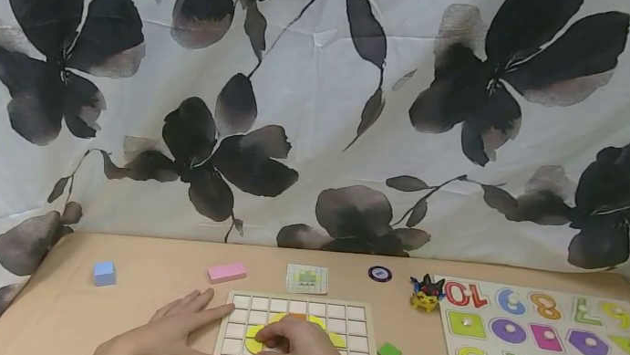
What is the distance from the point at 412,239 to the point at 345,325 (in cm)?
22.0

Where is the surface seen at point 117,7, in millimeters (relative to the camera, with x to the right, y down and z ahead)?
(-248, -235, 540)

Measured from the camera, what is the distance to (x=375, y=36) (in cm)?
56.1

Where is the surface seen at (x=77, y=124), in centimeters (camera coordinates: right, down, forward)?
(-34.5, -8.7, 59.6)

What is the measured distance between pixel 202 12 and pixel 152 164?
0.915 ft

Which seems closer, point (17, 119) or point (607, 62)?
point (17, 119)

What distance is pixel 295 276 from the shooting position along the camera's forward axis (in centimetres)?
69.9

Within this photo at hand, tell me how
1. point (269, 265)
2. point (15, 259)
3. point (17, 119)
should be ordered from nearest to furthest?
point (17, 119) → point (15, 259) → point (269, 265)

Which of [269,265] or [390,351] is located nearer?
[390,351]

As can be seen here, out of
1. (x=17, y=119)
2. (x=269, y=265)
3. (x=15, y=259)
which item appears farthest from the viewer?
(x=269, y=265)

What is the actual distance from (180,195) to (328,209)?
0.25 metres

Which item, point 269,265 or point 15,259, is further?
point 269,265

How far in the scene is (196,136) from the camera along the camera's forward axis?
0.65 m

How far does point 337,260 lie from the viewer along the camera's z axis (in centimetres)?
75.4

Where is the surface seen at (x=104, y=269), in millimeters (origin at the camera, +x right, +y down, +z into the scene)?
(-338, 162, 635)

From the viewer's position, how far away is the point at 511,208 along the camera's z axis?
0.70 metres

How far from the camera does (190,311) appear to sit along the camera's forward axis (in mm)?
580

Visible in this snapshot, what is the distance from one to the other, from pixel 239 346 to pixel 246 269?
0.550 ft

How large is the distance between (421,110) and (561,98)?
16.4cm

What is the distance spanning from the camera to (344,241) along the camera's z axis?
76.3 centimetres

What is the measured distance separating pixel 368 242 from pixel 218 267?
0.882 feet

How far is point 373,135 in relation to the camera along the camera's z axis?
65.6 cm

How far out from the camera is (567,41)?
1.922 feet
